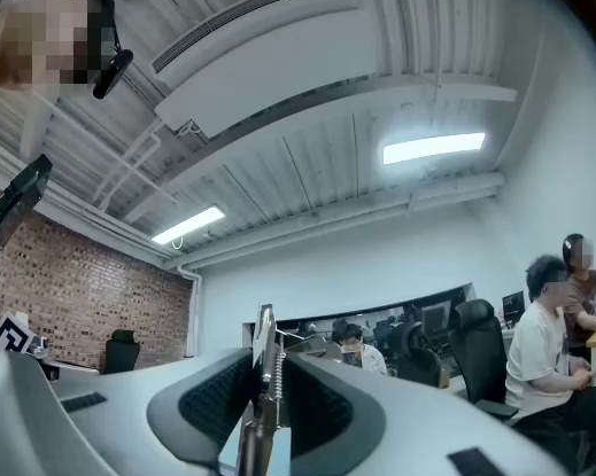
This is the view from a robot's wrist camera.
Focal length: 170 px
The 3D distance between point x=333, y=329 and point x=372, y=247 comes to 1.3 meters.
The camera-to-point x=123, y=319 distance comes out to 1.5 meters.
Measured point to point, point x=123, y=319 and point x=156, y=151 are 2.3 meters apart.
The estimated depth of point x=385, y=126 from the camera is 1.6 meters.
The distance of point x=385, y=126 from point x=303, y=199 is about 1.3 meters.
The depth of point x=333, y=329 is 2.2 meters.
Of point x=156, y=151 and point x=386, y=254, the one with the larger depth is point x=386, y=254.
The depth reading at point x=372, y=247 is 2.4 meters.
